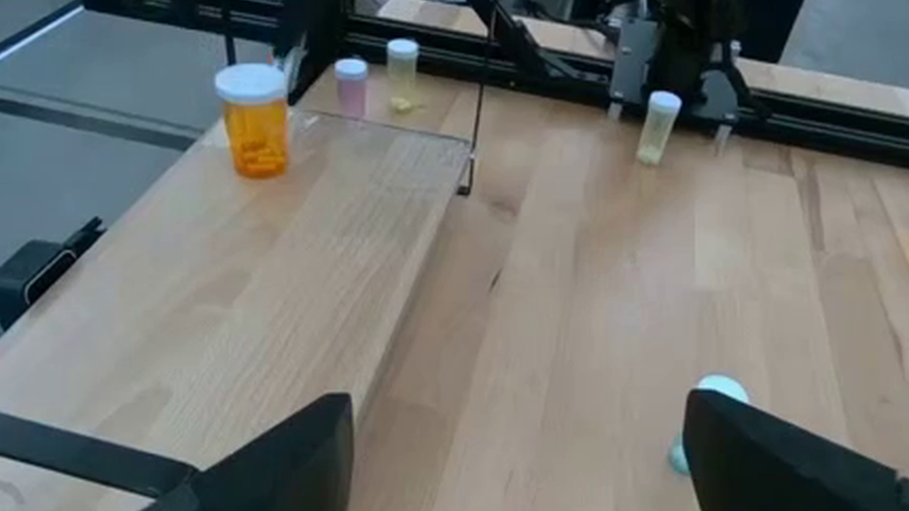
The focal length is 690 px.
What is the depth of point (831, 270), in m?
0.54
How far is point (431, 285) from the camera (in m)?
0.49
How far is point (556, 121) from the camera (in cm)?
67.4
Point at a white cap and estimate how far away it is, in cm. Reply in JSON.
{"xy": [251, 83], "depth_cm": 44.7}
